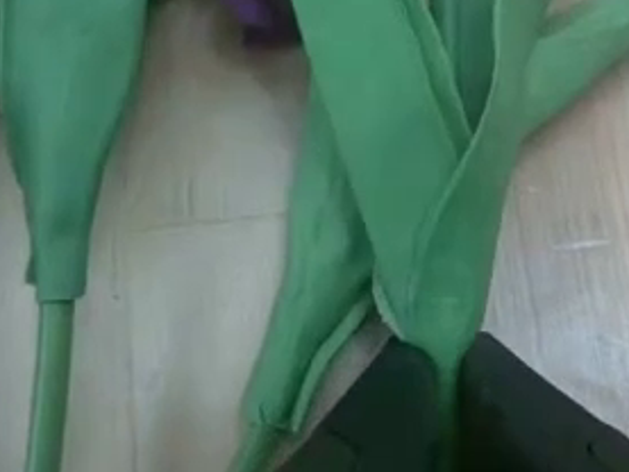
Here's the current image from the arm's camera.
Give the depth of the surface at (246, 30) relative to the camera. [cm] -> Approximately 11.3 cm.
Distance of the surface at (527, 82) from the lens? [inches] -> Approximately 4.0 in.
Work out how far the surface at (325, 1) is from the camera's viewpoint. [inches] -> Approximately 3.9 in.
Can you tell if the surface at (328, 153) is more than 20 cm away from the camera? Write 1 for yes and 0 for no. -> 0
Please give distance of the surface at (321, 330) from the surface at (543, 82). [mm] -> Approximately 46 mm.
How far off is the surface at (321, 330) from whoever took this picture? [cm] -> Approximately 9.7 cm.
